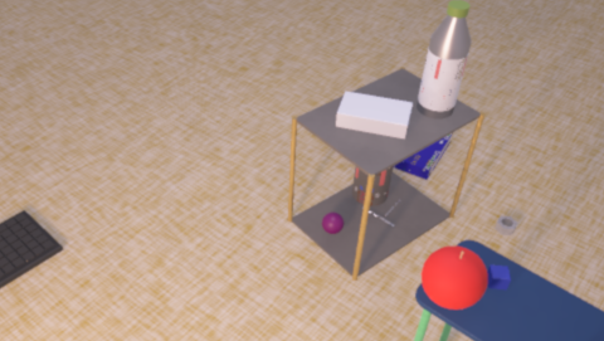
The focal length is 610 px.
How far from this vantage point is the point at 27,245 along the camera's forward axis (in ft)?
3.40

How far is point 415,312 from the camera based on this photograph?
99.2 centimetres

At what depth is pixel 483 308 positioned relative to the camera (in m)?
0.71

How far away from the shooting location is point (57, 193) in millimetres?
1163

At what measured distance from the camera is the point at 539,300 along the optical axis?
2.386 feet

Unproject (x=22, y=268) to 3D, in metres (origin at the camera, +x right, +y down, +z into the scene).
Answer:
(-0.475, 0.166, 1.000)

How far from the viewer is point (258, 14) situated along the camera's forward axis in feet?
5.73

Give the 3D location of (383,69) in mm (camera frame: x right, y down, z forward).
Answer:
(200, -249, 1547)

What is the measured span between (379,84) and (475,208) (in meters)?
0.32

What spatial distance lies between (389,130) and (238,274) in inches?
13.78

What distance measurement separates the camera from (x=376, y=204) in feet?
3.80

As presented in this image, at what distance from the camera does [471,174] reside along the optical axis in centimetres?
125.8
